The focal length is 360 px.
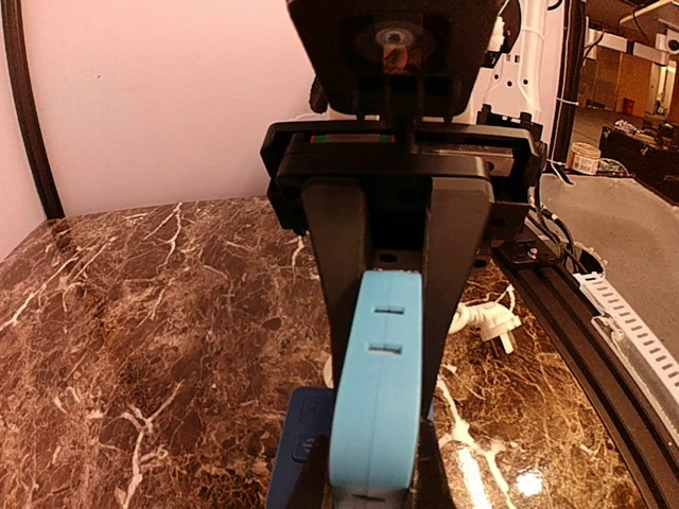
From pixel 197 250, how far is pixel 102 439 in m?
0.26

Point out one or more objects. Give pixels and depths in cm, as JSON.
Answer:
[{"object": "white plug", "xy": [490, 321], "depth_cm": 26.3}]

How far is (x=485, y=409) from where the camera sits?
226 millimetres

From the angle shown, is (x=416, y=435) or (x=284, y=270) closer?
(x=416, y=435)

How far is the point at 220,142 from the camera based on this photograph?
1.880 feet

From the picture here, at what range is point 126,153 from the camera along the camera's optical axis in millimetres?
569

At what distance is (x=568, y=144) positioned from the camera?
594 mm

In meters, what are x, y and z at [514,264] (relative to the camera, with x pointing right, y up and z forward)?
(0.201, -0.009, 0.365)

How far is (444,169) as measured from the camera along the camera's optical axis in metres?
0.11

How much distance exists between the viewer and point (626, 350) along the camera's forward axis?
0.25 m

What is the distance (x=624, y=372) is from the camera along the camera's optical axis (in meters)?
0.23

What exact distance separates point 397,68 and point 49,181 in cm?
75.8

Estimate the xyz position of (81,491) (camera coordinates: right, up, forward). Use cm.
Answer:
(-16.5, -15.6, 16.6)

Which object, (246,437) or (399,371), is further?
(246,437)

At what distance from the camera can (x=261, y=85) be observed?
52.9 cm

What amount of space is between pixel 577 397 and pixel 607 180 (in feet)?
2.05

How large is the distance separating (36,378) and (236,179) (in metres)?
0.45

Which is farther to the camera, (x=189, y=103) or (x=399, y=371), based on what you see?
(x=189, y=103)
